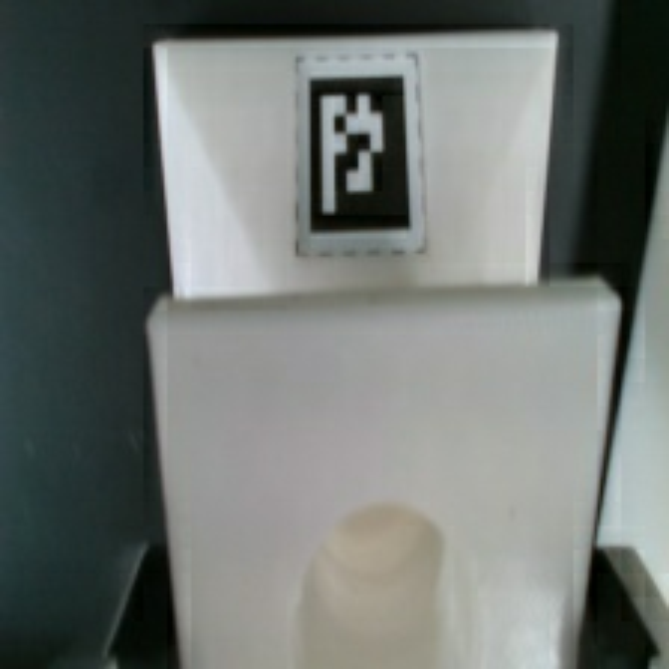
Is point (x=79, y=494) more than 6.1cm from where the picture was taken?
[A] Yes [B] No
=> A
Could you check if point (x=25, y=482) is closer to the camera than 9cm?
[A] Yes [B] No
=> B
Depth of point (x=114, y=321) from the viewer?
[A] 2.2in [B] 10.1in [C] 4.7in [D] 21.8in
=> C
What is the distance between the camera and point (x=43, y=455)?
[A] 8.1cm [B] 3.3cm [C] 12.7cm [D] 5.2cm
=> C
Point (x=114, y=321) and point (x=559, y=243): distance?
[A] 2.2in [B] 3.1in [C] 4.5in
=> C
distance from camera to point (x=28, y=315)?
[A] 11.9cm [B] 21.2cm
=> A
